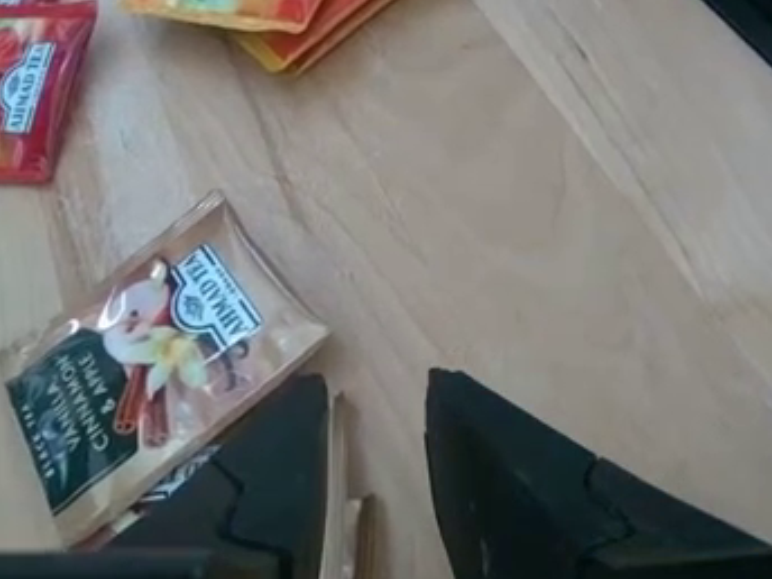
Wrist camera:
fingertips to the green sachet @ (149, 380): 80 millimeters.
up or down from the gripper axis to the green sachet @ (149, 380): Down.
